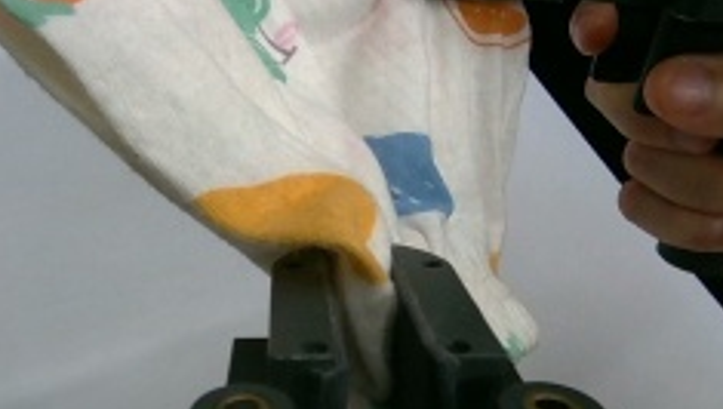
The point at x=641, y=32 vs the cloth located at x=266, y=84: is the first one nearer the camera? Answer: no
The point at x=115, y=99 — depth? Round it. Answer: 0.09 m
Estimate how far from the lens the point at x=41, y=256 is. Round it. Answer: 0.28 m
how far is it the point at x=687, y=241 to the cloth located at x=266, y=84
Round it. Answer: 0.17 m
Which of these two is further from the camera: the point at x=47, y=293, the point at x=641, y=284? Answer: the point at x=641, y=284
